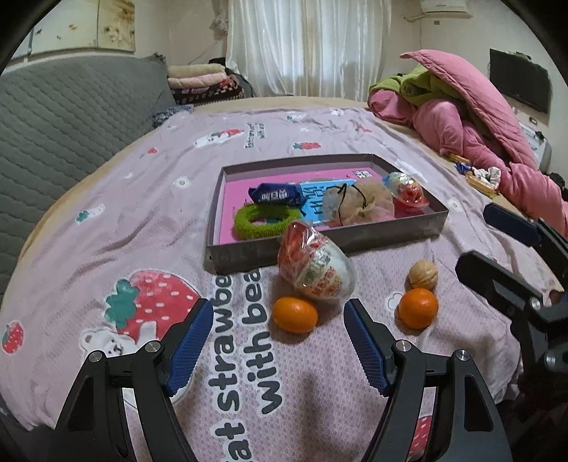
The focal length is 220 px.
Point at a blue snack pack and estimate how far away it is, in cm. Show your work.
Pixel: (277, 194)
Endpoints: (248, 191), (305, 197)
Size in pixels = sqrt((305 - 248)^2 + (197 - 191)^2) = 57 px
Real size: about 7.2 cm
Distance = focal length * real size / size in pixels = 220 * 7.2 / 57 = 27.8 cm
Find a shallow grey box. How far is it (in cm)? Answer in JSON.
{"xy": [378, 236], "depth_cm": 22.8}
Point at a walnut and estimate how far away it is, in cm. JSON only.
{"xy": [422, 274], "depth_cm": 18.2}
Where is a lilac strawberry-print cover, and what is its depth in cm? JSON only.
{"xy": [177, 178], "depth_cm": 38.5}
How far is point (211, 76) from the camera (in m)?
1.39
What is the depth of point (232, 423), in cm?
11.6
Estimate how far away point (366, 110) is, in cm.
90.7
